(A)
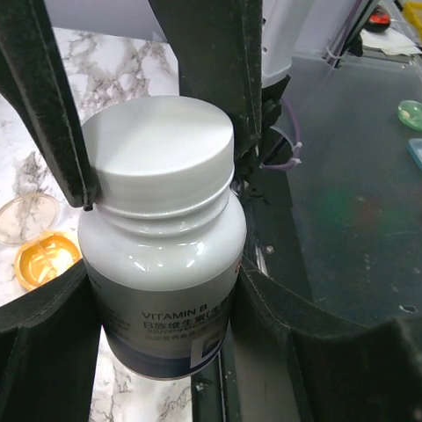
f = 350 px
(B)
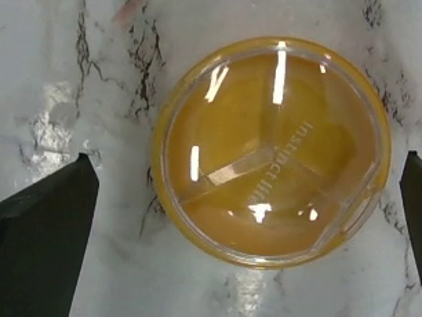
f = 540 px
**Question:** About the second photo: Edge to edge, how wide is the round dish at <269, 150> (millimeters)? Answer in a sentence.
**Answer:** To grasp the round dish at <269, 150>, the gripper must open about 76 millimetres.

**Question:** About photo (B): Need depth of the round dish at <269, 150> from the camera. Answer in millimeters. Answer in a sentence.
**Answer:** The photo places the round dish at <269, 150> at a depth of 178 millimetres.

